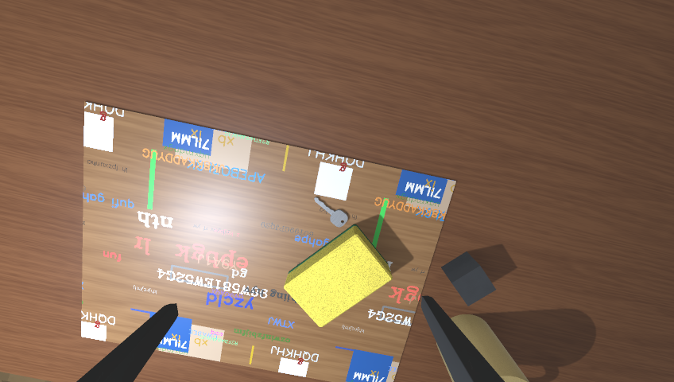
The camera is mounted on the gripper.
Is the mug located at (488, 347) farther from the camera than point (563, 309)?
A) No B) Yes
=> A
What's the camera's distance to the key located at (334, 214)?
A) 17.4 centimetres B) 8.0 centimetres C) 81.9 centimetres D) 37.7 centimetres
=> D
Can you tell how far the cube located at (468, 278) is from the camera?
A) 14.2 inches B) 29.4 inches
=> A
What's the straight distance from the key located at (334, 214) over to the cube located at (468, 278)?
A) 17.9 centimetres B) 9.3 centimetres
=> A
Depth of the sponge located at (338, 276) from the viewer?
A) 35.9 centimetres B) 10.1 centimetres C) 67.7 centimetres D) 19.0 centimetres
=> A
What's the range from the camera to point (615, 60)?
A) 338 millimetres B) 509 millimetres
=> A
